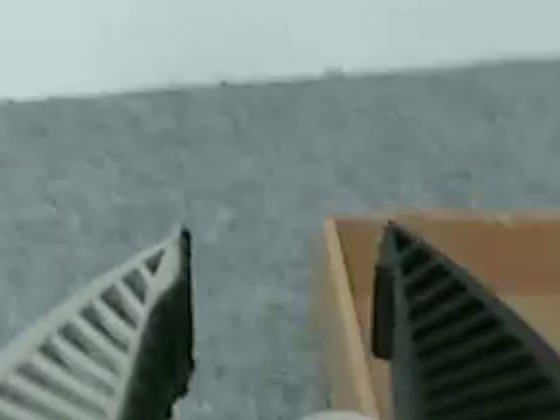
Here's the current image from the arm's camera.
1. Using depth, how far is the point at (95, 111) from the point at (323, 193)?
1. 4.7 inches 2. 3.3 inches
1. 4.7 inches
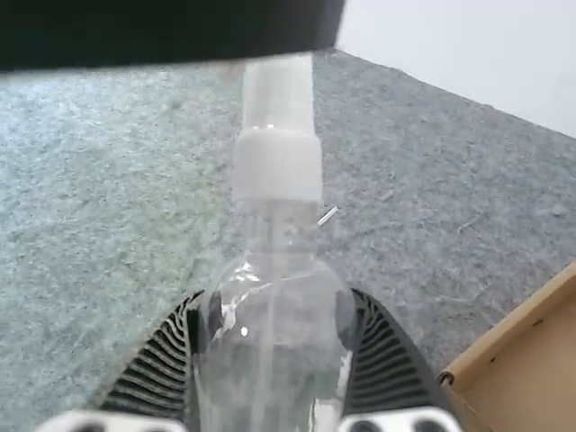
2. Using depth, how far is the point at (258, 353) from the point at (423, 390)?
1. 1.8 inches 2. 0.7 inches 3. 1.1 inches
1. 1.8 inches
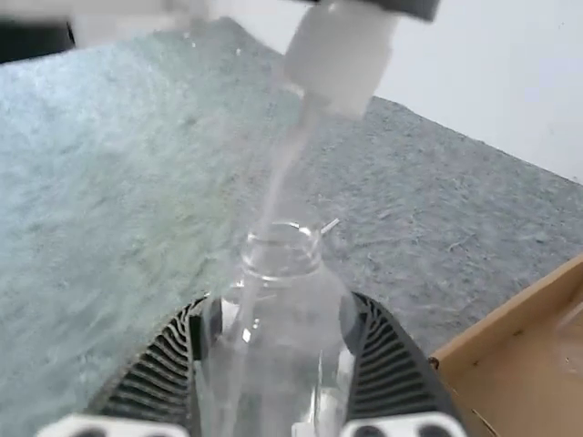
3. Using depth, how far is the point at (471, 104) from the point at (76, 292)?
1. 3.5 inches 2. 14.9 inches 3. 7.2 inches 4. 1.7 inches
2. 14.9 inches
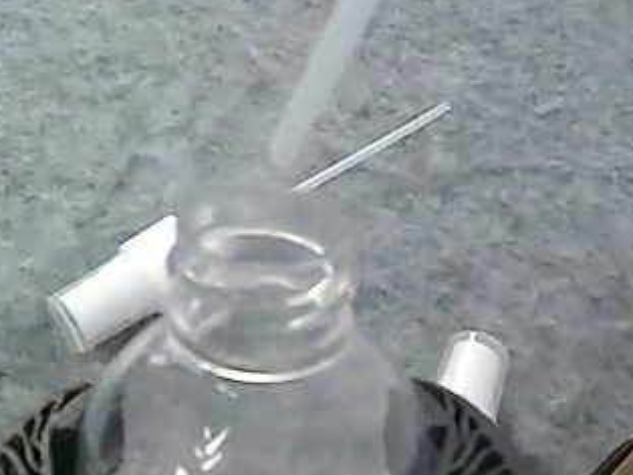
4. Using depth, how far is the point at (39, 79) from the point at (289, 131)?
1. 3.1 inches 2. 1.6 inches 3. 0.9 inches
1. 3.1 inches
